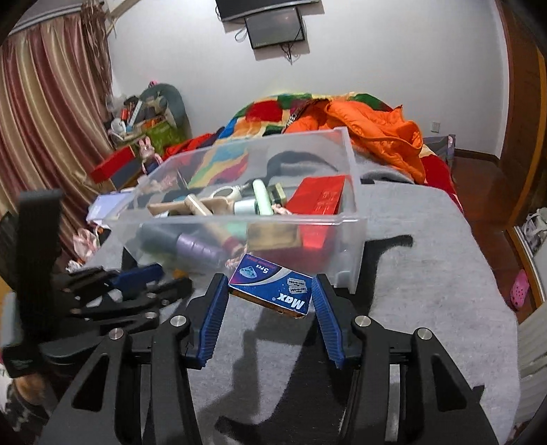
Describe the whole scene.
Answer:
A gripper with black fingers holds a small flat blue-and-white item in front of a clear bin on a grey, dark-patterned table. The bin contains assorted objects, including something red, and a bright orange cloth and multicoloured fabric lie behind it. A pale wall, a curtain on the left and dark wooden frames on the right are in the background.
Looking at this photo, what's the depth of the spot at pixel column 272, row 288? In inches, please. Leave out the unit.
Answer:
4.7
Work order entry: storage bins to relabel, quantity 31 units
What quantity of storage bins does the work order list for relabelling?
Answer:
31 units
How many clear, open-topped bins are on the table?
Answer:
One
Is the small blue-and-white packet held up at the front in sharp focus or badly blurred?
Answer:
In fairly sharp focus
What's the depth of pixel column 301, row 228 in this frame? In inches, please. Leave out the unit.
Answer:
4.8
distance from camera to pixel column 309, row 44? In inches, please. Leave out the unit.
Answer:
46.2
